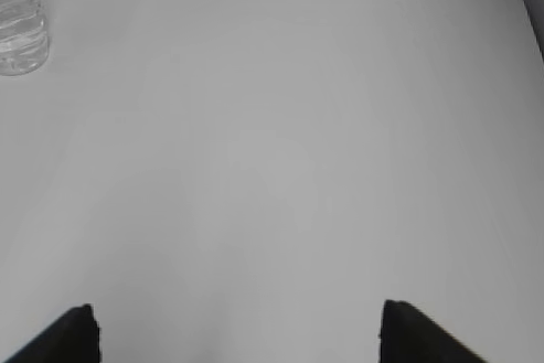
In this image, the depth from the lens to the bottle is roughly 16.9 in.
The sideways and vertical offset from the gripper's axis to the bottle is 7.0 in to the left and 1.9 in up.
